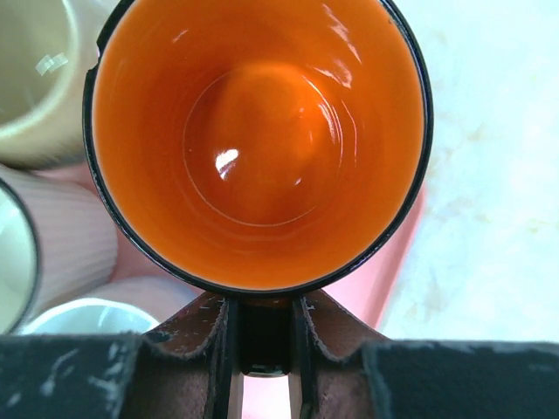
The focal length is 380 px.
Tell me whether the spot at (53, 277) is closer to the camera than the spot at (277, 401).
yes
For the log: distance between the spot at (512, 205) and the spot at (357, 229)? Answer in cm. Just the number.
21
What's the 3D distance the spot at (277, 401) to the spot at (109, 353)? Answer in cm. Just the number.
25
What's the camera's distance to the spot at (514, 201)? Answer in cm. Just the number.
26
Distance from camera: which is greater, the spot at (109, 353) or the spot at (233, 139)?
spot at (233, 139)
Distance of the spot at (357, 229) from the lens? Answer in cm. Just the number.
11
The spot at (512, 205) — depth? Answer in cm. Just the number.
26
